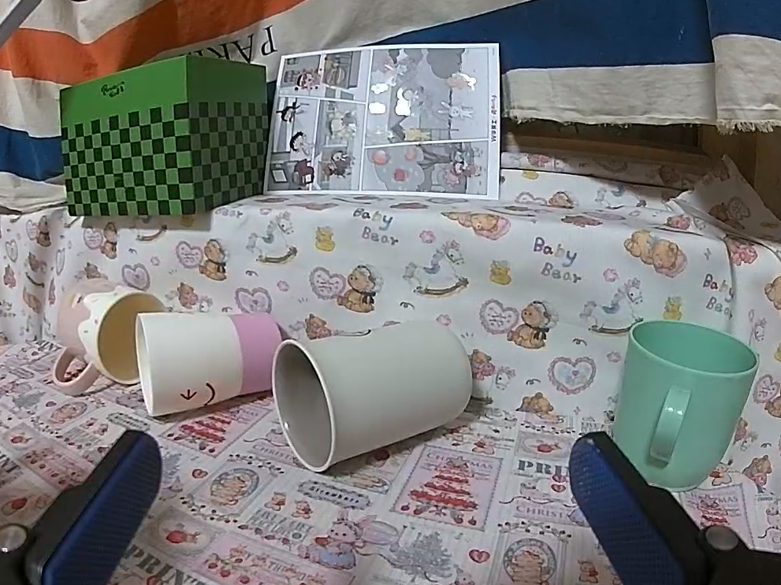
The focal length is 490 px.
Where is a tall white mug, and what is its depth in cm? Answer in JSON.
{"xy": [351, 397], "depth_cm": 26.5}
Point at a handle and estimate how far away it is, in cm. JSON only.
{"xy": [666, 432], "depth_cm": 20.8}
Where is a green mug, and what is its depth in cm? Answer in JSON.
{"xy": [687, 379], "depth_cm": 21.6}
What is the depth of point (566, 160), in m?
0.405
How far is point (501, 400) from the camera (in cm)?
36.1
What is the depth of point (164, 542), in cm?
21.6
